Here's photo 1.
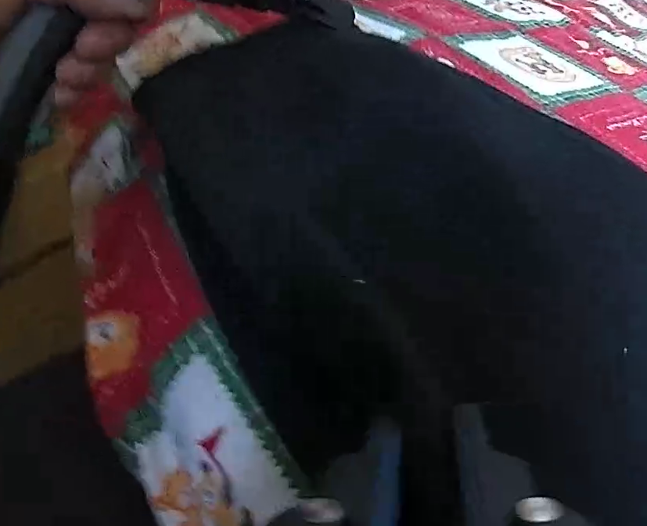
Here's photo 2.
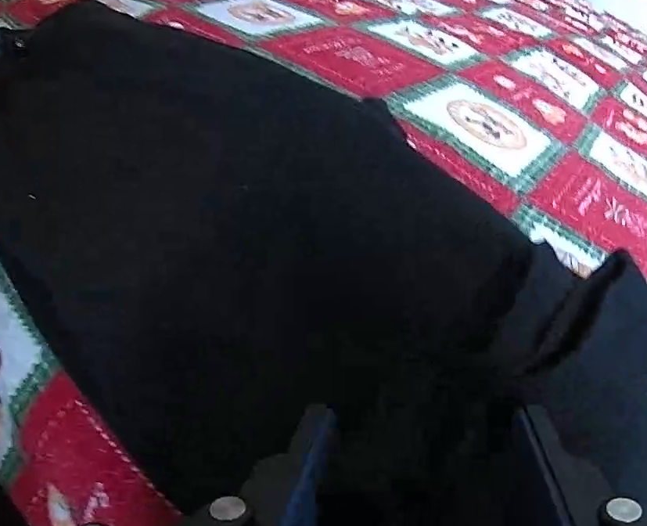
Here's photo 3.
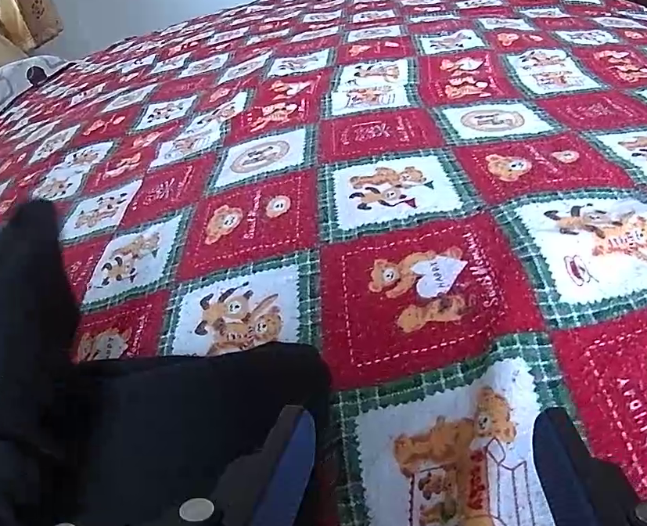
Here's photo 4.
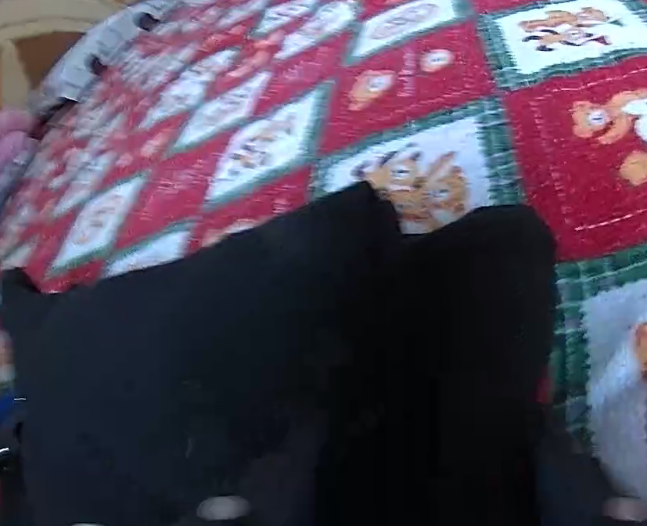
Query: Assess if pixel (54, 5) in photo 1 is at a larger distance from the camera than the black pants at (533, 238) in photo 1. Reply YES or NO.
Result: YES
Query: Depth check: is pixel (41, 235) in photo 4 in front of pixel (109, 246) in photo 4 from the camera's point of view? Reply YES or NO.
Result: NO
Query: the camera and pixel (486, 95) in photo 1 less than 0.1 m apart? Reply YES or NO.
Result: NO
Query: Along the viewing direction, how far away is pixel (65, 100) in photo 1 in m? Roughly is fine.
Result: I'd say 0.20 m.
